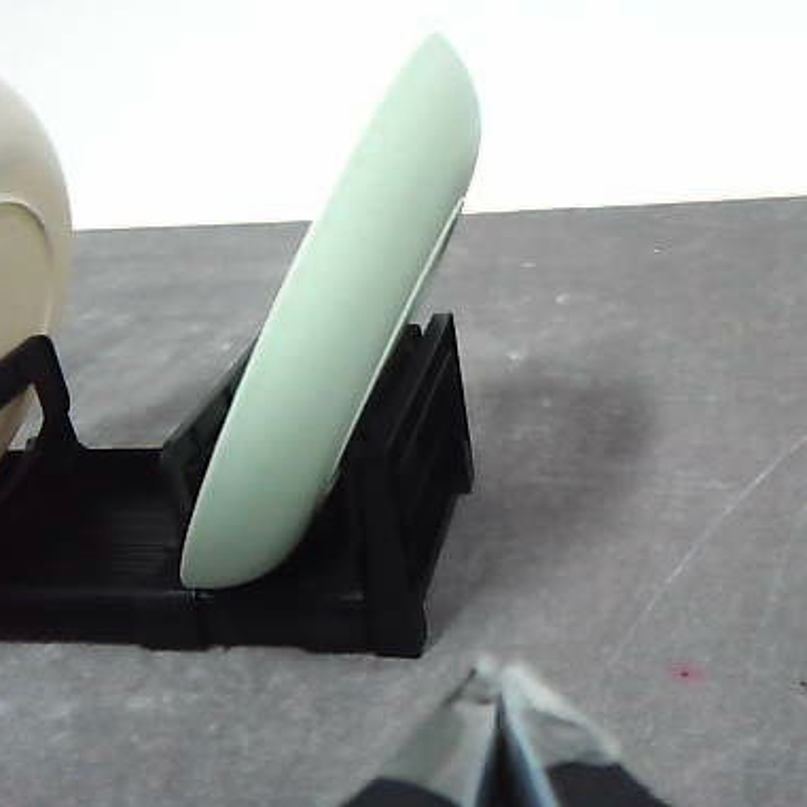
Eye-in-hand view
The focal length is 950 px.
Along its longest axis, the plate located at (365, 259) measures 17.2 centimeters.
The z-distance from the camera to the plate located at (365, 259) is 24.0 centimeters.
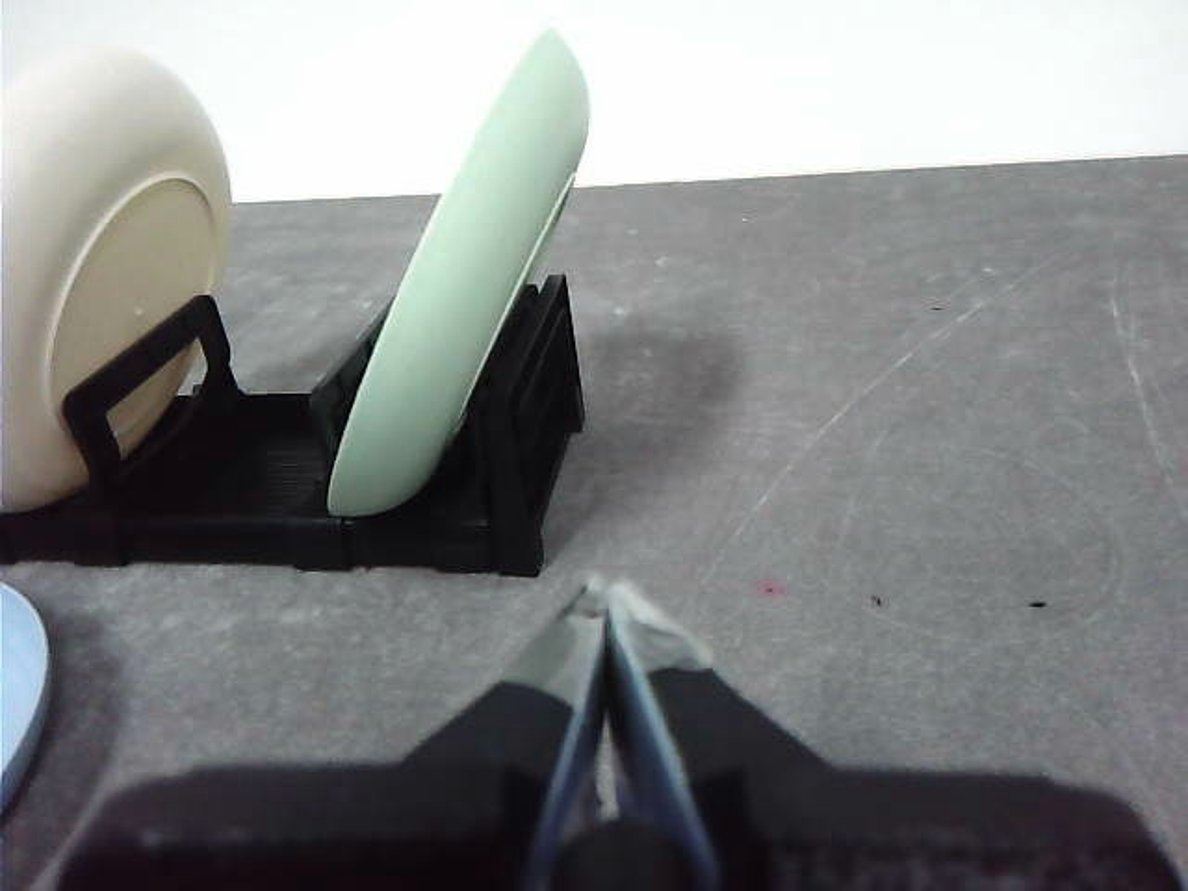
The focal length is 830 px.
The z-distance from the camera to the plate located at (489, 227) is 24.0 centimeters.
